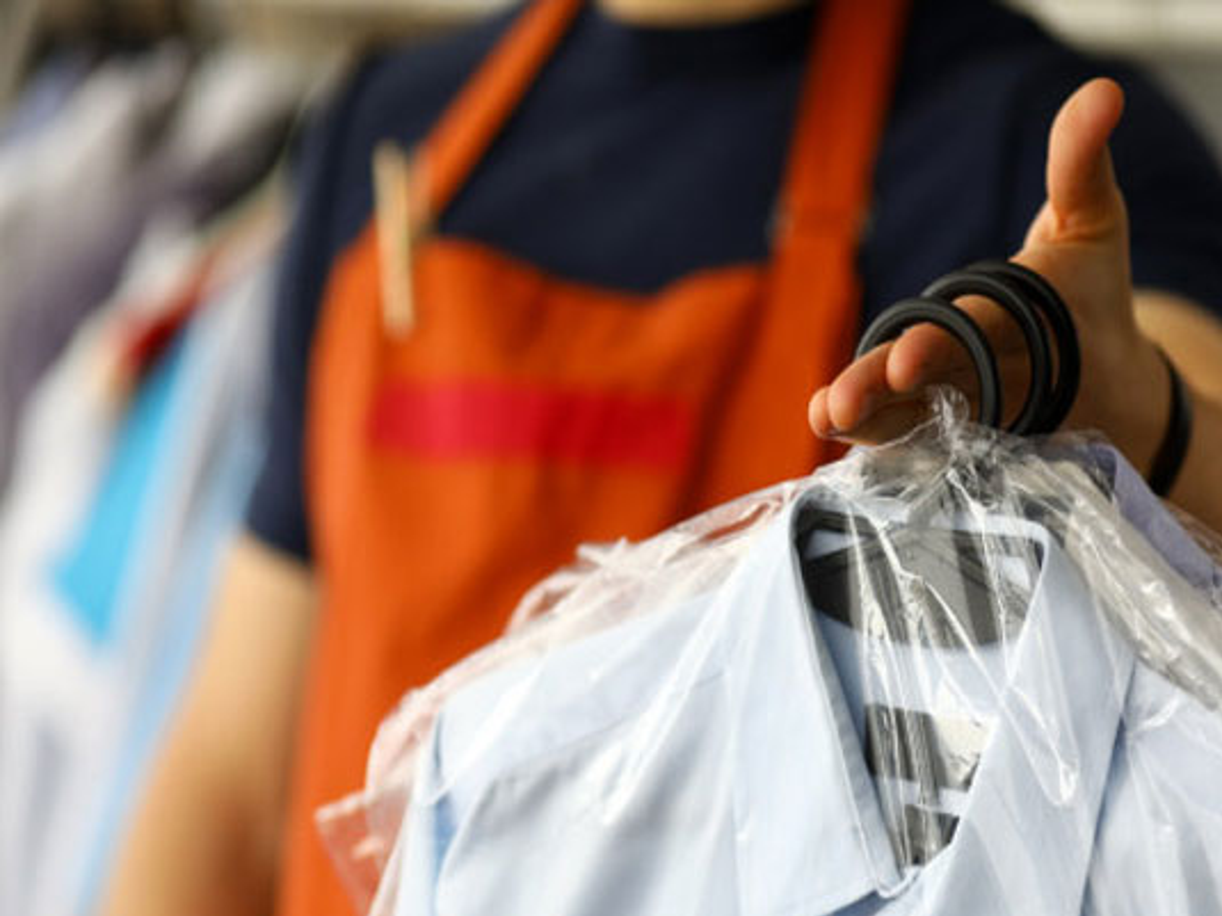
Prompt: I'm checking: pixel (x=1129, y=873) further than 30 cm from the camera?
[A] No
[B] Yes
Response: B

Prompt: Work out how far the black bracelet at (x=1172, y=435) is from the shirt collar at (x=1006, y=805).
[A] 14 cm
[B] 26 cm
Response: A

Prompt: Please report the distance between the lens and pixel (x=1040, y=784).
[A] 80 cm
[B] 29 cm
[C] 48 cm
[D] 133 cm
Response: A

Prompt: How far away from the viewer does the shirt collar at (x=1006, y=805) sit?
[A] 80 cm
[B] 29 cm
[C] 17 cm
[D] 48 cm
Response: A

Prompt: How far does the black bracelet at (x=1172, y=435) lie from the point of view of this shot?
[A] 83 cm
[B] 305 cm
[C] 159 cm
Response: A

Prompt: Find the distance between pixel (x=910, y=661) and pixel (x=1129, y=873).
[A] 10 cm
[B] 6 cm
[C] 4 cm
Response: A

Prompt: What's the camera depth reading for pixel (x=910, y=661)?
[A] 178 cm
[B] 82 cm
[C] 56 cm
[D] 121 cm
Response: B

